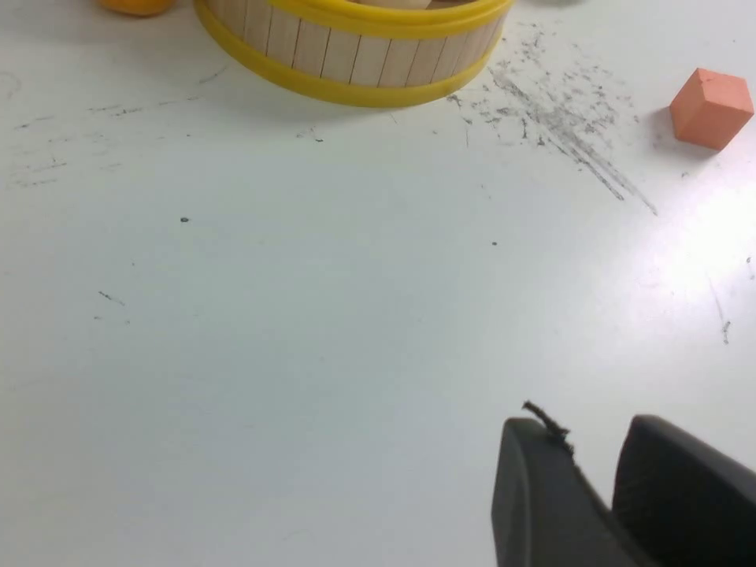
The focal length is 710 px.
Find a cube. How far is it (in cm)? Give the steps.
Pixel: (710, 107)
Opposite edges: (702, 145), (721, 73)
Size in the image = sqrt((721 - 702)**2 + (145 - 73)**2) = 74 px
Real size ~ 4.8 cm
Distance from the camera = focal length * real size / size in the image = 710 * 4.8 / 74 = 46.1 cm
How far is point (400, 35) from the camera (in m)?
0.415
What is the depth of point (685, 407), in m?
0.372
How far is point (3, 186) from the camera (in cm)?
38.0
